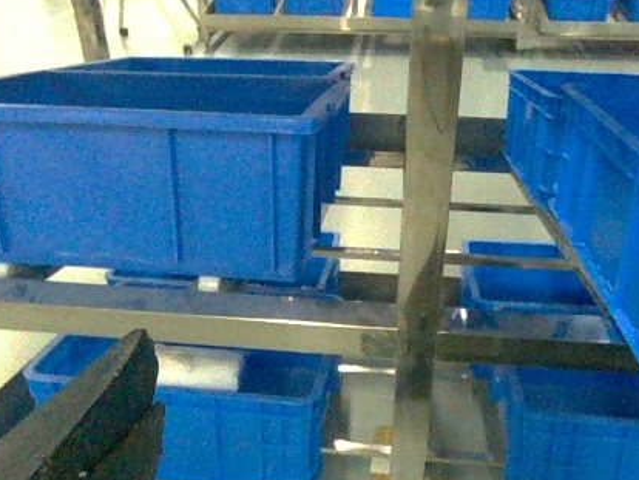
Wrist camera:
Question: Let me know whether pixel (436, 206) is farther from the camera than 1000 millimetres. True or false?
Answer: False

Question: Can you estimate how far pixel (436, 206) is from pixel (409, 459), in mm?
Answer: 322 millimetres

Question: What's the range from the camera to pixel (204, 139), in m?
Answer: 0.594 metres

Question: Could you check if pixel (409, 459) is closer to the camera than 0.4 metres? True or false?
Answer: False

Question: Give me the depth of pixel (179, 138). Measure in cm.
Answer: 59.7 centimetres

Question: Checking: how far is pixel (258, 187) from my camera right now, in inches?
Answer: 23.8 inches

